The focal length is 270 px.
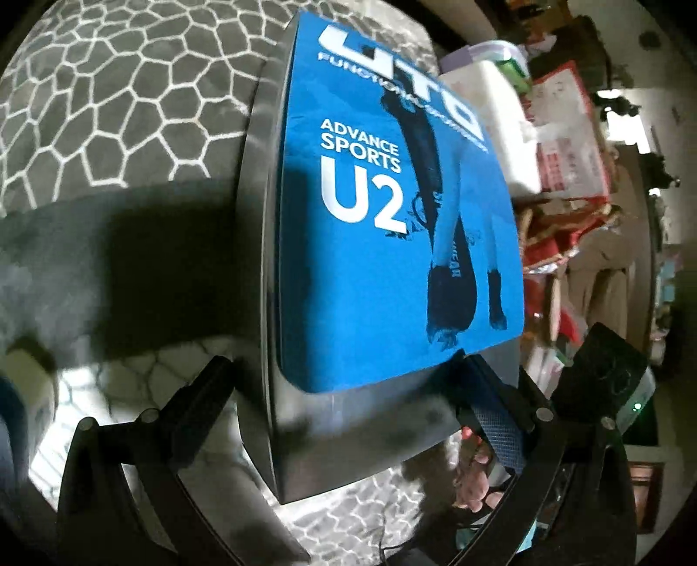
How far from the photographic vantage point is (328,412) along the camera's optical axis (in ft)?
0.27

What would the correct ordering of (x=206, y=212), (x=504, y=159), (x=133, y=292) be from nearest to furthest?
(x=133, y=292) < (x=206, y=212) < (x=504, y=159)

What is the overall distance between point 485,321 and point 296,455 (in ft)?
0.36

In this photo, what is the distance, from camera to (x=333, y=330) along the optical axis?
0.268ft

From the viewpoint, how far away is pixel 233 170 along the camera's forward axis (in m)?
0.16

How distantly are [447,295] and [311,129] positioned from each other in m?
0.09

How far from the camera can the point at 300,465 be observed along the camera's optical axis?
0.252ft

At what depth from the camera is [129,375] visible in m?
0.12

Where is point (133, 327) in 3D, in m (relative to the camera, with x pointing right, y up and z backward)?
(-0.130, -0.028, -0.124)

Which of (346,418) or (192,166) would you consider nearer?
(346,418)

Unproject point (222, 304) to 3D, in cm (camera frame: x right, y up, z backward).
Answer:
(-8.0, -1.6, -16.2)

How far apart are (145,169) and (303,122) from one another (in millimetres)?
120

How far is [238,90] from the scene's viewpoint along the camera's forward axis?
0.515ft

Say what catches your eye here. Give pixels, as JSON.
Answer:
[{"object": "tabletop", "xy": [113, 100]}, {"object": "silver box", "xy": [349, 270]}]

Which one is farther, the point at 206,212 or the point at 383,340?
the point at 206,212

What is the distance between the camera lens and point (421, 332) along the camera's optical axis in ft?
0.33

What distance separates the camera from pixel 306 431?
79 mm

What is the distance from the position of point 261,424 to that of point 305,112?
11.4cm
